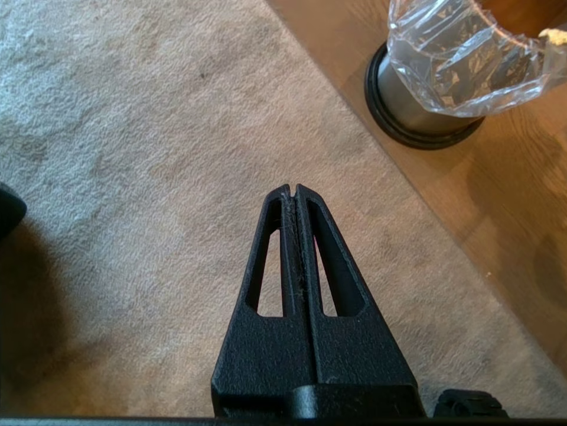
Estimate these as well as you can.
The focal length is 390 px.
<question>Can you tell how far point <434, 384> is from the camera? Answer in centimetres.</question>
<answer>67.3 centimetres</answer>
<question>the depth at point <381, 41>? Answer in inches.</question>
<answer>29.9 inches</answer>
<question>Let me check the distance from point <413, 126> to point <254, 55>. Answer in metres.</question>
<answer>0.316 metres</answer>
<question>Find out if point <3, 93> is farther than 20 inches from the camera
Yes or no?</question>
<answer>yes</answer>
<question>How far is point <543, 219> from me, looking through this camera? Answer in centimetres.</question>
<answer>72.9 centimetres</answer>
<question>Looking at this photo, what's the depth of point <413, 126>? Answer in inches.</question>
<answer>27.5 inches</answer>
